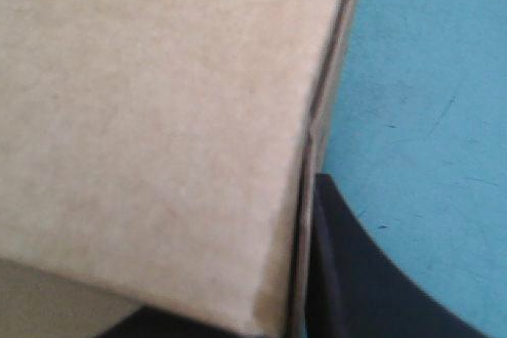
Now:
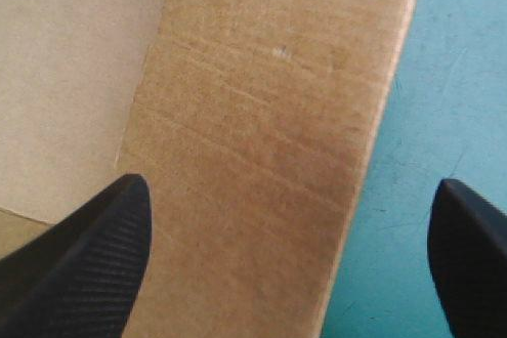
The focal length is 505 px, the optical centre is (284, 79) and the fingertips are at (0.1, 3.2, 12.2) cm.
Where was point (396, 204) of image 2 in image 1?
[405, 121]
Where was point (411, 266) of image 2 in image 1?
[420, 178]
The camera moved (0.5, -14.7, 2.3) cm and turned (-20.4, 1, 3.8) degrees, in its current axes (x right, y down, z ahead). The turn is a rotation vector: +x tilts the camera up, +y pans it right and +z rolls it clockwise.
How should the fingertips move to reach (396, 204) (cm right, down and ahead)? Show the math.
In image 1: (405, 121)
Lens distortion: small
Corrected for the turn = (405, 121) rotated by (20.4, -1, -3.8) degrees = (396, -70)
Disparity in y = -70 - 204 = -274 px
Pixels from centre = -70 - 79 = -149 px
Depth = (focal length * move down - pixels from centre * move ahead) / disparity = (505 * (-14.7) - (-149) * 2.3) / (-274) = (-7423.5 - (-342.7)) / (-274) = -7080.8 / (-274) = 25.8 cm
Right of the camera = (x - centre x) * depth / focal length = (396 - 284) * 25.8 / 505 = 5.7 cm
Down from the camera = (y - centre y) * depth / focal length = (204 - 79) * 25.8 / 505 = 6.4 cm
Offset = (right, down, depth) - fingertips = (5.7, 6.4, 25.8) - (0.1, 3.2, 12.2) = (5.6, 3.2, 13.6) cm
Is that point where the fingertips would close? no
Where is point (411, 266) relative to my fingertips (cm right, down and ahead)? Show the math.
In image 1: (420, 178)
Lens distortion: small
Corrected for the turn = (420, 178) rotated by (20.4, -1, -3.8) degrees = (410, -13)
Disparity in y = -13 - 266 = -279 px
Pixels from centre = -13 - 79 = -92 px
Depth = (focal length * move down - pixels from centre * move ahead) / disparity = (505 * (-14.7) - (-92) * 2.3) / (-279) = (-7423.5 - (-211.6)) / (-279) = -7211.9 / (-279) = 25.8 cm
Right of the camera = (x - centre x) * depth / focal length = (411 - 284) * 25.8 / 505 = 6.5 cm
Down from the camera = (y - centre y) * depth / focal length = (266 - 79) * 25.8 / 505 = 9.6 cm
Offset = (right, down, depth) - fingertips = (6.5, 9.6, 25.8) - (0.1, 3.2, 12.2) = (6.4, 6.4, 13.6) cm
Is that point where the fingertips would close? no
